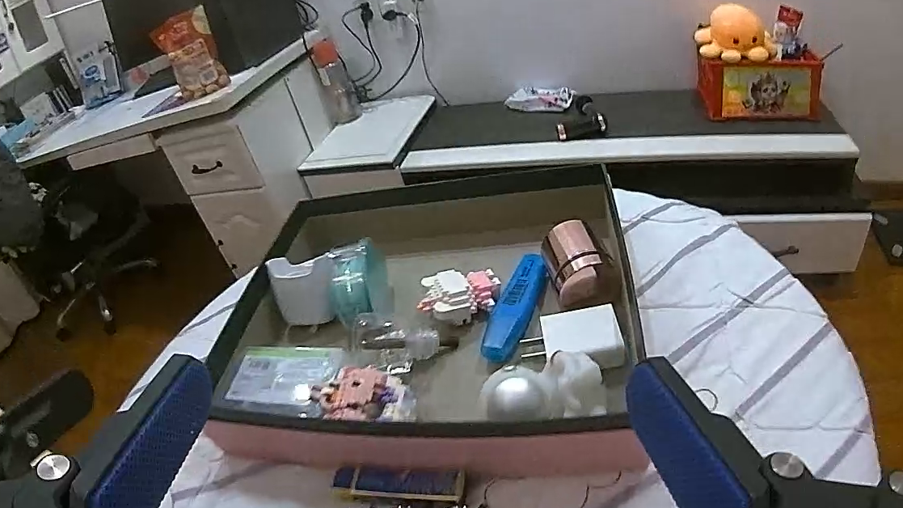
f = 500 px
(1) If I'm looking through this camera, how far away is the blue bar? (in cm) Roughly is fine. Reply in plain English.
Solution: It's roughly 34 cm from the lens.
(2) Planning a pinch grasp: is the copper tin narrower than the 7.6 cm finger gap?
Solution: Yes.
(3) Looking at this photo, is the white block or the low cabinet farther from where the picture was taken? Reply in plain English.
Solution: The low cabinet is further.
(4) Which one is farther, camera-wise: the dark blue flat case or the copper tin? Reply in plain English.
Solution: The copper tin is deeper.
